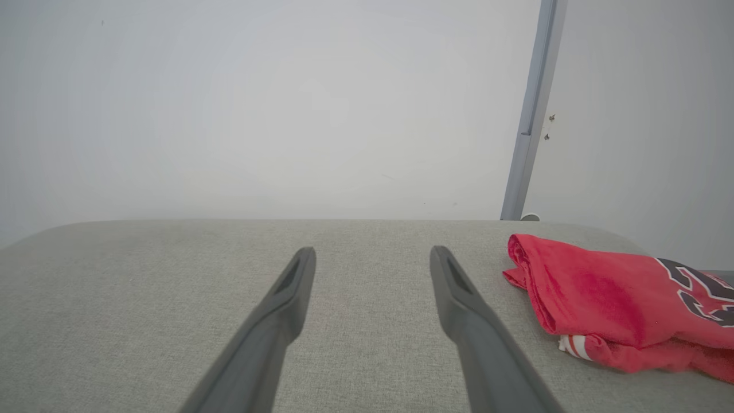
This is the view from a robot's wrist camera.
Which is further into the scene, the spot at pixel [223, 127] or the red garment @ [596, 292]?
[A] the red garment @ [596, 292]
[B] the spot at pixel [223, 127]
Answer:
B
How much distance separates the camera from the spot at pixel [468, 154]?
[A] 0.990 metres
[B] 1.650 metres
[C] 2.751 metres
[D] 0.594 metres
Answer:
D
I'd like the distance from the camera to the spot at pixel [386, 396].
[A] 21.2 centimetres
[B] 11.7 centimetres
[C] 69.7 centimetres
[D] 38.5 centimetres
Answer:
A
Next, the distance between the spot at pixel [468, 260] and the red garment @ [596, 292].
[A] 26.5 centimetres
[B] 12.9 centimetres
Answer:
B
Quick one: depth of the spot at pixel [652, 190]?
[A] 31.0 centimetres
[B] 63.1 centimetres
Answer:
B
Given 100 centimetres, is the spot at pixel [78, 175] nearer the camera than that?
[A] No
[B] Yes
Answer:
B
